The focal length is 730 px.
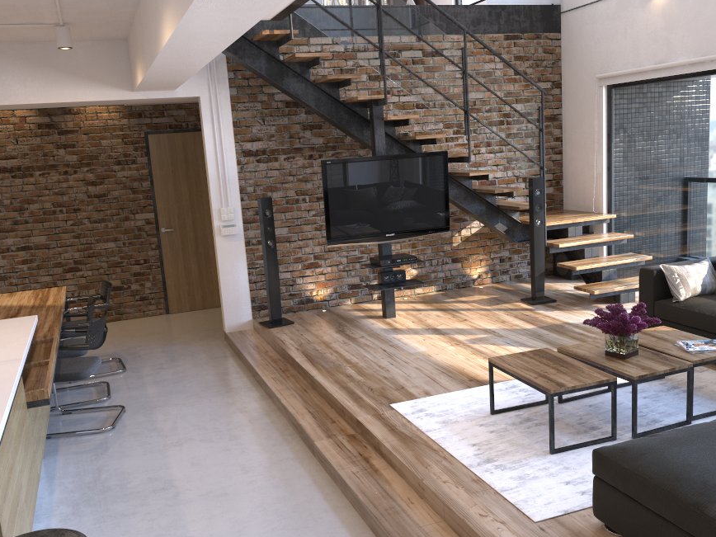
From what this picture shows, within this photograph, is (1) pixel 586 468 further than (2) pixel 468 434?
No

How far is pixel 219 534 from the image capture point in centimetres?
357

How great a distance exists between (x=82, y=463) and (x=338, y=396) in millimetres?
1658

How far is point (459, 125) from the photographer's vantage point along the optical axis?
6.69 m

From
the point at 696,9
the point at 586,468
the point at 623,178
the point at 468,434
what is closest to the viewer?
the point at 586,468

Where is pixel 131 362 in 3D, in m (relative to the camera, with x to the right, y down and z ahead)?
(-2.09, 0.87, 6.76)

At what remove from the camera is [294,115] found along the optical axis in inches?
281

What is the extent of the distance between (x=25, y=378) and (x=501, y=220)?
498 centimetres

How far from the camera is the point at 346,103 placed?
22.1 ft

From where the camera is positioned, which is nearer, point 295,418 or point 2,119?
point 295,418

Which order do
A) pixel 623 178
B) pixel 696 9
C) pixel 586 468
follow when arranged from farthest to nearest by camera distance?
pixel 623 178
pixel 696 9
pixel 586 468

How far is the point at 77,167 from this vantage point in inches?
322

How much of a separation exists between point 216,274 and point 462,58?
397 centimetres

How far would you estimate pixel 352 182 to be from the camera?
6425 mm

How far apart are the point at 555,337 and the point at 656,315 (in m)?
0.81

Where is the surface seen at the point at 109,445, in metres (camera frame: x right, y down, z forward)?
(-1.64, 1.17, 4.82)

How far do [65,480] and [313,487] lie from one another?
1528 millimetres

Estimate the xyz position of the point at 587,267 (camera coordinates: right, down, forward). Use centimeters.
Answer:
(215, -1, 683)

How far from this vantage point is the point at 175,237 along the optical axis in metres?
8.62

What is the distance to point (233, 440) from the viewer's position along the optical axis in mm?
4751

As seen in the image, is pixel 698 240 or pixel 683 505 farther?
pixel 698 240

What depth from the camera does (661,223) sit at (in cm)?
699

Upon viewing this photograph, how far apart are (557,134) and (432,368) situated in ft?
13.1
